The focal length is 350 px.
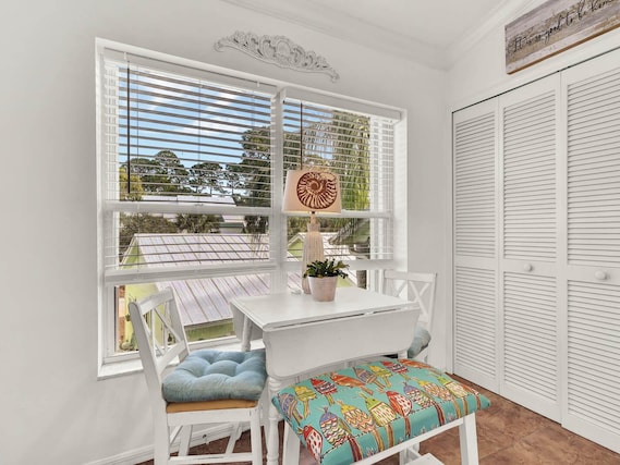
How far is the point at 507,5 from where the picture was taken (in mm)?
2180

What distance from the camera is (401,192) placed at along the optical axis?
2.60 m

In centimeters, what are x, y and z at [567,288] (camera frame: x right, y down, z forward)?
(147, 32, 195)

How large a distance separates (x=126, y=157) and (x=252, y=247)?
812 millimetres

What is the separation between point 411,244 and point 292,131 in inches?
46.5

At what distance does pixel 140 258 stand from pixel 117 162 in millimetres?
500

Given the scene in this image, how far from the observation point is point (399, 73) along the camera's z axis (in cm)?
252

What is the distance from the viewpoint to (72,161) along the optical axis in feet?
5.38

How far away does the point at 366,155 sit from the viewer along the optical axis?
2.56 meters

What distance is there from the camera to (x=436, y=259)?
2.69m

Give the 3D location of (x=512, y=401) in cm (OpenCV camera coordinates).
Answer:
(133, 111, 226)

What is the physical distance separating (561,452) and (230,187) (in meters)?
2.26

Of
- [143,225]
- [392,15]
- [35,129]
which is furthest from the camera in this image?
[392,15]

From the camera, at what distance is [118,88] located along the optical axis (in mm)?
1805

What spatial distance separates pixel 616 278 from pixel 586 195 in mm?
457

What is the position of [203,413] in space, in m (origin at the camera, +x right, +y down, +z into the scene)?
(-0.39, 0.67, 1.32)

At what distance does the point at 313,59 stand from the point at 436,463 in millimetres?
2265

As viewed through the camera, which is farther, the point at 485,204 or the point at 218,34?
the point at 485,204

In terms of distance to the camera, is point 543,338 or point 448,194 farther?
point 448,194

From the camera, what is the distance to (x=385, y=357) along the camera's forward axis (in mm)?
1854

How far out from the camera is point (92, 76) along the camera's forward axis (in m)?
1.67

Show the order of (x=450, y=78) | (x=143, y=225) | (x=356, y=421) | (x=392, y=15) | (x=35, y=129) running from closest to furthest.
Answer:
1. (x=356, y=421)
2. (x=35, y=129)
3. (x=143, y=225)
4. (x=392, y=15)
5. (x=450, y=78)

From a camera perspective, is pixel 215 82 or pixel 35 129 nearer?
pixel 35 129
